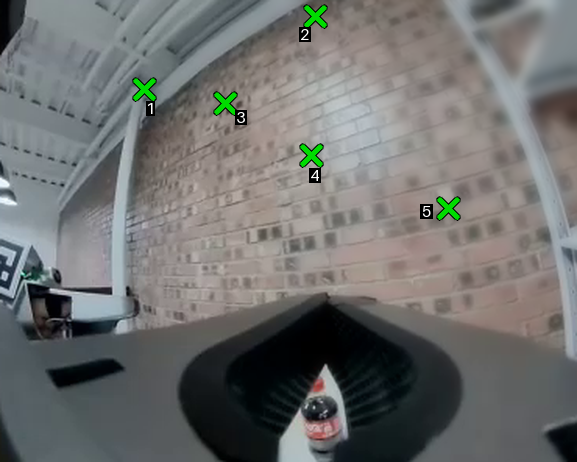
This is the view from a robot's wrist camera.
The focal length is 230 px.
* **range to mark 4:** 829 millimetres.
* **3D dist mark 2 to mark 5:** 1071 millimetres.
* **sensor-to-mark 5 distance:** 566 millimetres.
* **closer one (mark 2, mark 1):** Mark 2.
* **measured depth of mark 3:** 1147 millimetres.
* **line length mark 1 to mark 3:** 1116 millimetres.
